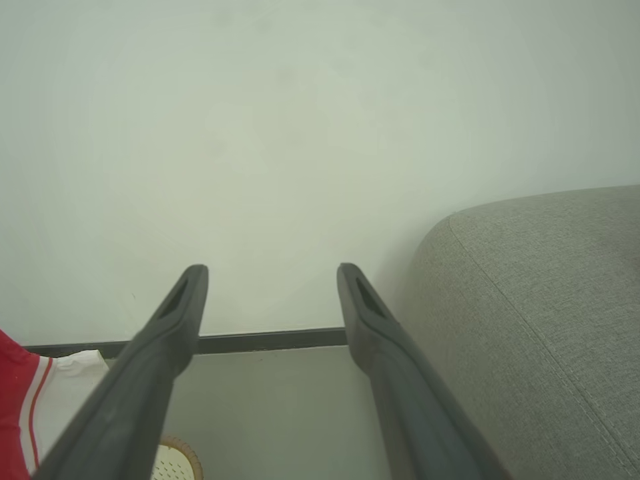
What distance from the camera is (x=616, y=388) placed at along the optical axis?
0.696 ft

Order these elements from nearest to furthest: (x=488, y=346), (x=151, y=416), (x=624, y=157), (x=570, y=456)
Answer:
1. (x=151, y=416)
2. (x=570, y=456)
3. (x=488, y=346)
4. (x=624, y=157)

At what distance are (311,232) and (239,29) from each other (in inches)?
11.40

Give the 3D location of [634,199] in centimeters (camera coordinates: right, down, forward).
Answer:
(34.8, -4.5, 38.3)

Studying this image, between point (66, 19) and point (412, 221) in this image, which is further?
point (412, 221)

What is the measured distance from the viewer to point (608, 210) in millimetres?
368

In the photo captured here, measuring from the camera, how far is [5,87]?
39.8 centimetres

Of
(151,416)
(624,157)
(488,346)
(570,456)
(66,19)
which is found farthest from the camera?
(624,157)

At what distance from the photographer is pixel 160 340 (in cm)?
7.4

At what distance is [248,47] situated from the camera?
15.86 inches

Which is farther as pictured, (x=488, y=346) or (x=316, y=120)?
(x=316, y=120)

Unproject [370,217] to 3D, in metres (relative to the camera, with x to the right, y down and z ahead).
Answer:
(0.077, -0.035, 0.527)

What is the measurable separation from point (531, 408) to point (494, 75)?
1.263 ft

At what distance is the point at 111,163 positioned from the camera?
460 mm

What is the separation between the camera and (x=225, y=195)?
1.628 ft

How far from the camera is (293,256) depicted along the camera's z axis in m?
0.556

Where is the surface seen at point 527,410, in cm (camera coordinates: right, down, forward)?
(15.6, 12.8, 24.5)

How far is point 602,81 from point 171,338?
58.2 centimetres

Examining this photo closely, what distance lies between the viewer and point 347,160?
480 millimetres

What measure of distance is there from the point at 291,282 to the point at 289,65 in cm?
33.9

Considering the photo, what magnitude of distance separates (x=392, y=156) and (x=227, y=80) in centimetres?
24.3

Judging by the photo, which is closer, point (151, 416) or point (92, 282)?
point (151, 416)

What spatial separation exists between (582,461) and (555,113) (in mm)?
426
